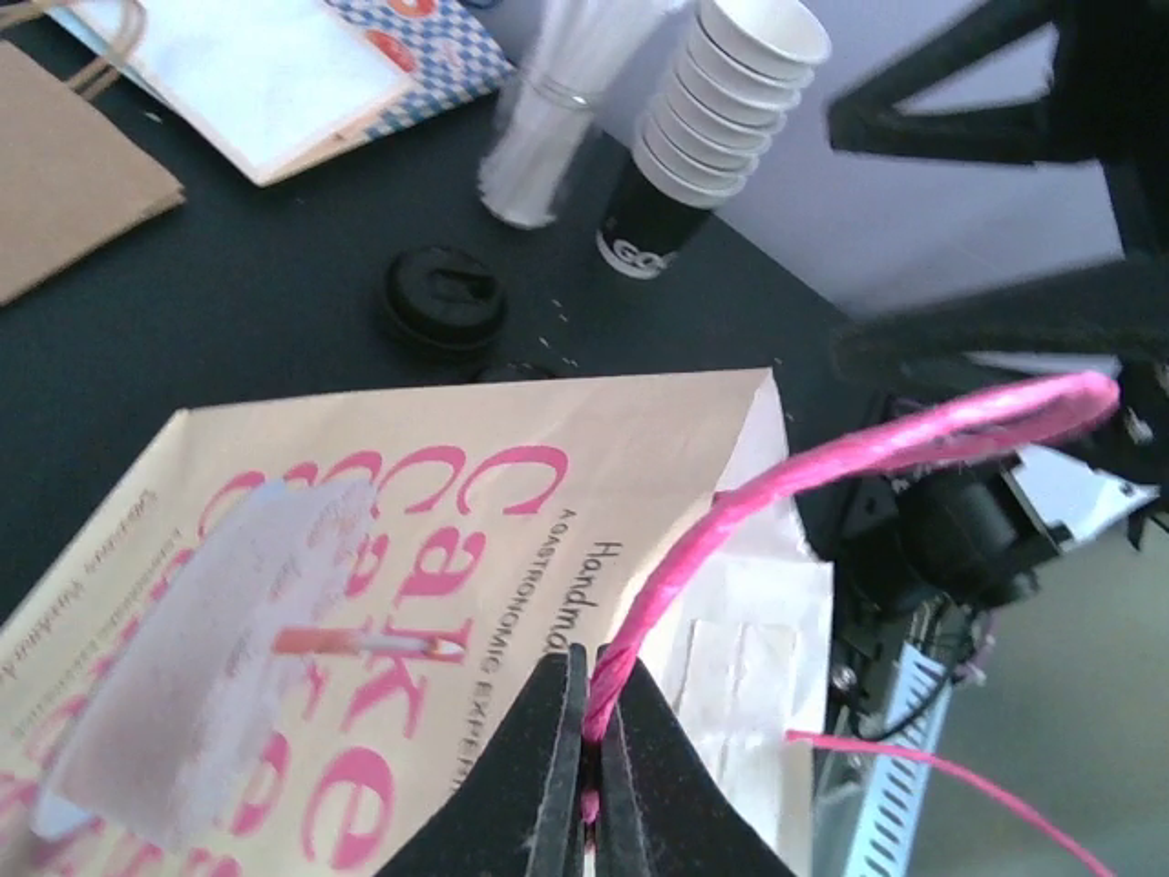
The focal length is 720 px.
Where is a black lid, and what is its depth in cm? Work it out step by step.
Position in the image: (444, 302)
Endpoints: (385, 286), (505, 318)
Size in the image = √((505 − 385)² + (318 − 286)²) = 124 px
Actual size ≈ 8.1 cm
Distance = focal length × actual size / size in the image = 720 × 8.1 / 124 = 47.0 cm
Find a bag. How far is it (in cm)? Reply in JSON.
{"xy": [514, 525], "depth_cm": 18.4}
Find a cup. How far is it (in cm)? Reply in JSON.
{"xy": [773, 37], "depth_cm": 44.8}
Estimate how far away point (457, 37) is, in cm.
61.7
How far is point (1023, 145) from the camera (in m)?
0.203
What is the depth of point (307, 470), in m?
0.253
